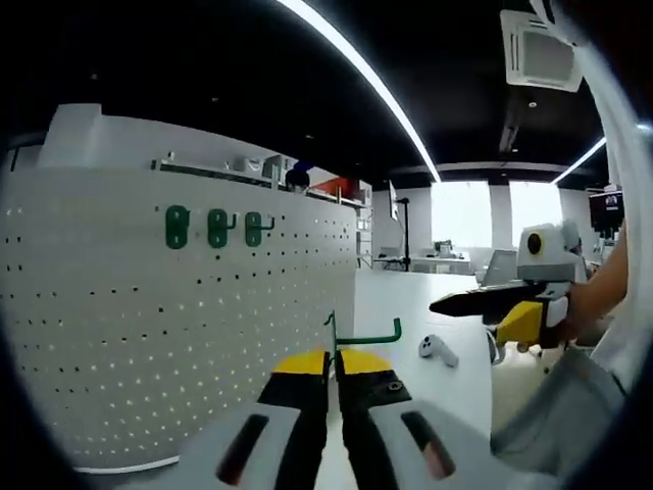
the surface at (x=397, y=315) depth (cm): 81
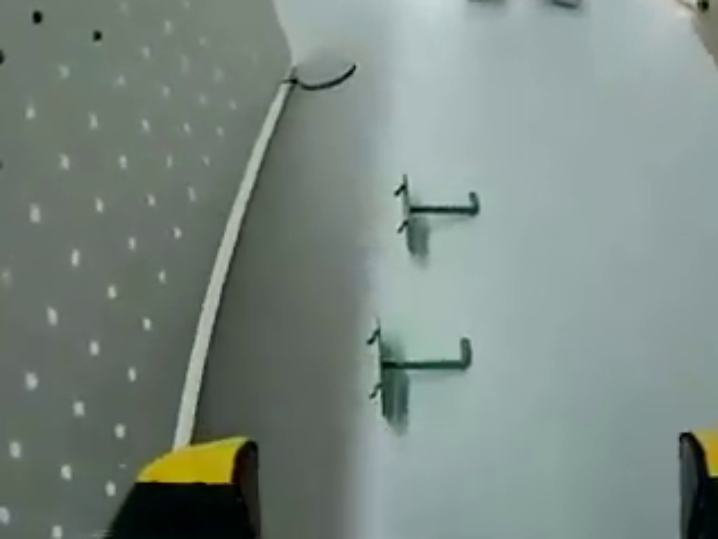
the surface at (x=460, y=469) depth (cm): 19
